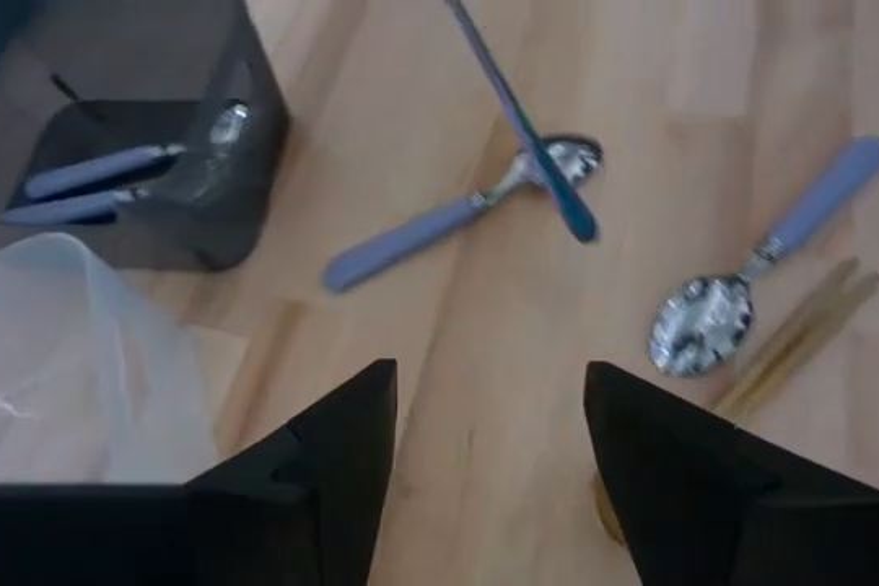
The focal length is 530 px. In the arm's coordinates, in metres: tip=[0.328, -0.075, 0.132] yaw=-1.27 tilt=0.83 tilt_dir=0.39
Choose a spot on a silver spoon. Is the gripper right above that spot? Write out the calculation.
Silver spoon: at (757, 259)
Where the gripper would land: (506, 484)
Offset right in the image: about 0.126 m
Offset up in the image: about 0.098 m
Image right, in the arm's axes = (cos(yaw), sin(yaw)) = (cos(-1.27), sin(-1.27)) = (0.296, -0.955)
Image up, in the arm's axes = (-sin(yaw), cos(yaw)) = (0.955, 0.296)
Move = offset right * image right + offset up * image up = 0.126 * (0.296, -0.955) + 0.098 * (0.955, 0.296) = (0.131, -0.091) m
Target = tip + move = (0.328, -0.075) + (0.131, -0.091) = (0.459, -0.166) m
Length of the move = sqrt(0.131^2 + (-0.091)^2) = 0.160 m
Lined up (within 0.02 m)? 0.160 >= 0.02, so no
